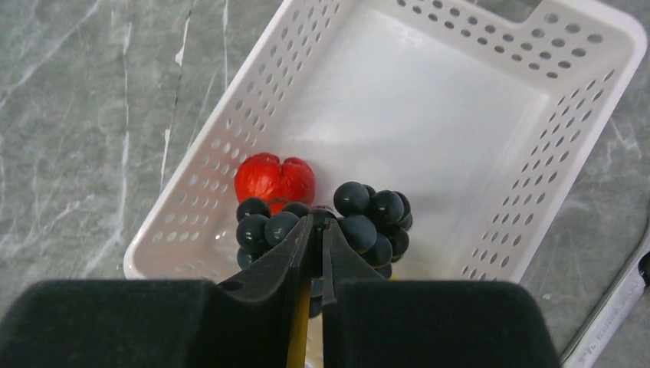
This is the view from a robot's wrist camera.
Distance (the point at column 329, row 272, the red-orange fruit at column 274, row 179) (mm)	155
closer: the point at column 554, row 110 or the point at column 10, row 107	point at column 554, row 110
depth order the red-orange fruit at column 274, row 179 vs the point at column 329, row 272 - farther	red-orange fruit at column 274, row 179
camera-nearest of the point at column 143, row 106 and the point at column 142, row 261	point at column 142, row 261
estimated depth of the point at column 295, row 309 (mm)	81
